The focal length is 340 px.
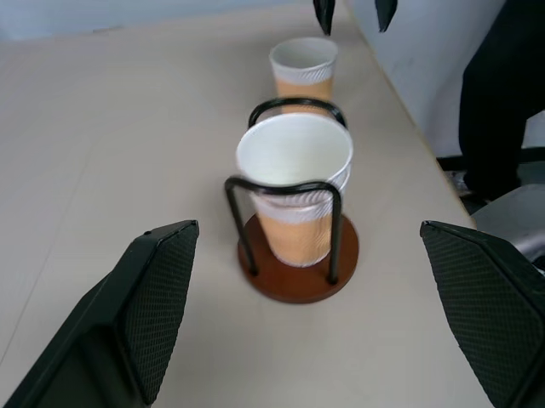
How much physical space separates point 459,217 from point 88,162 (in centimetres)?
39.6

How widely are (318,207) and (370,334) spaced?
108 mm

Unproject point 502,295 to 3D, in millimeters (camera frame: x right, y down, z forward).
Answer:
(47, 18, 67)

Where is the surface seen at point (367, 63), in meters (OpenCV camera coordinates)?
(0.131, -0.197, 0.462)

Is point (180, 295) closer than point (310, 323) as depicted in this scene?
Yes

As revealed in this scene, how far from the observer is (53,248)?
32.0cm

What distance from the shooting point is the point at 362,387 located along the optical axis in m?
0.22

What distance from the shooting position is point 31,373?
0.05 metres

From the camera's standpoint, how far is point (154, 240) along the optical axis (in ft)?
0.25

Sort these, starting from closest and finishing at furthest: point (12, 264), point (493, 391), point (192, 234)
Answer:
1. point (493, 391)
2. point (192, 234)
3. point (12, 264)

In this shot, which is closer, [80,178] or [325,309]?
[325,309]

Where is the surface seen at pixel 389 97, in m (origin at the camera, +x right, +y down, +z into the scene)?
(0.142, -0.132, 0.408)

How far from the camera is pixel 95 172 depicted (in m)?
0.38

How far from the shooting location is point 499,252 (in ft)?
0.24

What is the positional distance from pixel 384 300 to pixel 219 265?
0.14 metres

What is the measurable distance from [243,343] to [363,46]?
17.58 inches

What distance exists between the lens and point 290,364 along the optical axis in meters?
0.23

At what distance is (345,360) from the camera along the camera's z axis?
23.3 centimetres

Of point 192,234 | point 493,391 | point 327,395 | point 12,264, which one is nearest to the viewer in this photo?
point 493,391

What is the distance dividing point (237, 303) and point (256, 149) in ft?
0.41

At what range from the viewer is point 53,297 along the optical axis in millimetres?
288

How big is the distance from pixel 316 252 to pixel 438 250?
159mm

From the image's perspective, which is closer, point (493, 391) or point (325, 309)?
point (493, 391)
